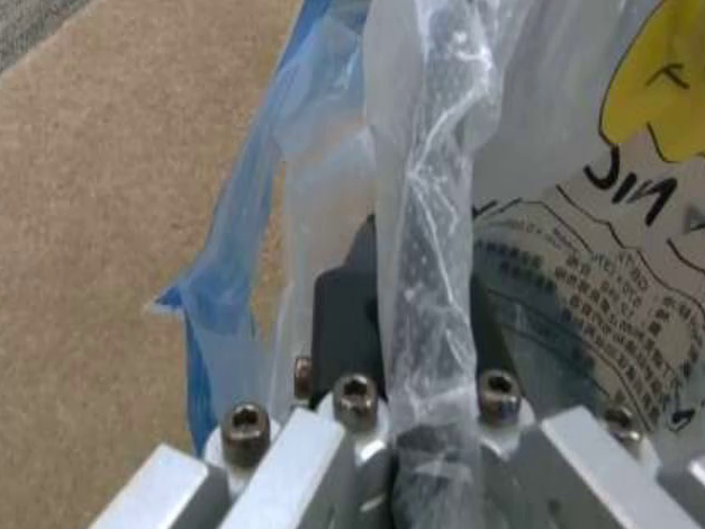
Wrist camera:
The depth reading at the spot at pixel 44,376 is 39.7 cm.
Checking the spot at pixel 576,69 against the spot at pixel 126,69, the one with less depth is the spot at pixel 576,69.
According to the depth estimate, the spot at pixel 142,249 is 43.1 cm from the camera.
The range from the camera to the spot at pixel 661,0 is 20.4 cm.
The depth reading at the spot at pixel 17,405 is 38.9 cm.
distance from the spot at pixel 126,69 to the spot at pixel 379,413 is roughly 43.9 cm
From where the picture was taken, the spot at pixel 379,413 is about 10.6 cm away.
